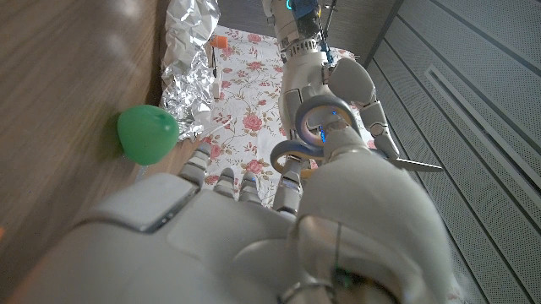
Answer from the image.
Range to point <264, 164> in cm? Tell me briefly.
Answer: Close to 68.8 cm.
At which pixel can you see a ball, and how far away, in cm?
Answer: <149, 133>, 23.5 cm
Between point <445, 113> and point <71, 19>, what's the distance in cm? Tell me briefly.
Answer: Approximately 180.0 cm.
